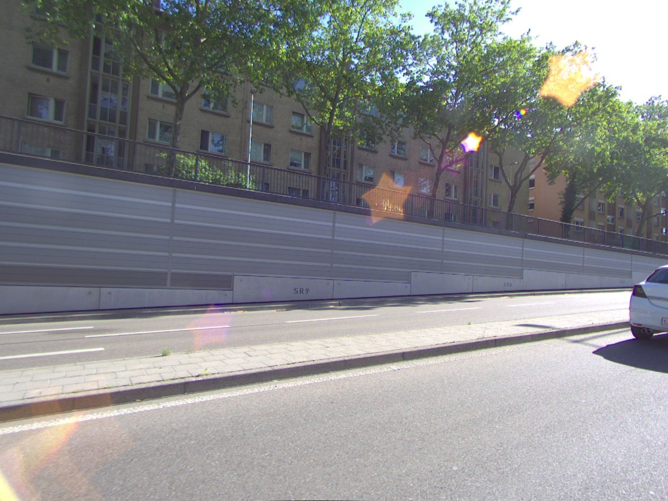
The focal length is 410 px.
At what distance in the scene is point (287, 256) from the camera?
15.0 meters

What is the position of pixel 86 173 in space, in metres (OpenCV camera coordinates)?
(-7.09, -2.12, 11.52)

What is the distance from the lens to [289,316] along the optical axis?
10.9m

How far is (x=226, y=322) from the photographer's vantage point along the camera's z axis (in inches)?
382

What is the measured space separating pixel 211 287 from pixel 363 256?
6.33 m

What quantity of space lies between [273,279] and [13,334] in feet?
25.9

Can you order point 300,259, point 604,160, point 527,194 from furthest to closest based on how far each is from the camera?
point 527,194 > point 604,160 > point 300,259

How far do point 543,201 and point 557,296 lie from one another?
38150mm

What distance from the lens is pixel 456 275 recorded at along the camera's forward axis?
19.7m

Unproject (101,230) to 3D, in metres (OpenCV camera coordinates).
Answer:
(-6.78, -0.56, 11.75)

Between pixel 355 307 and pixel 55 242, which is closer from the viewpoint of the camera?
pixel 55 242

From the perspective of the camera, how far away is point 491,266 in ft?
69.6

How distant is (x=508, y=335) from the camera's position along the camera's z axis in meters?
7.17

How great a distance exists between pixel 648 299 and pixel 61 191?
13637 millimetres

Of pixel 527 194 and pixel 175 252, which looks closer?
pixel 175 252

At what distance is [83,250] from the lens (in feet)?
37.7

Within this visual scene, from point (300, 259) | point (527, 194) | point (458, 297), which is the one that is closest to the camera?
point (300, 259)

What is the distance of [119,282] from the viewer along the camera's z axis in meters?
12.0

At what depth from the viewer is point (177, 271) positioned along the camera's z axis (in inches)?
508

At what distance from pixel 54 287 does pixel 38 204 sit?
7.25 feet

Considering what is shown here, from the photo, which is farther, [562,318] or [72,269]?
[72,269]

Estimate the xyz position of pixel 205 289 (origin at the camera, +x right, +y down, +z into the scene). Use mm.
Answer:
(-4209, 1226, 13302)

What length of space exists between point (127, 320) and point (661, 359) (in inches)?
423
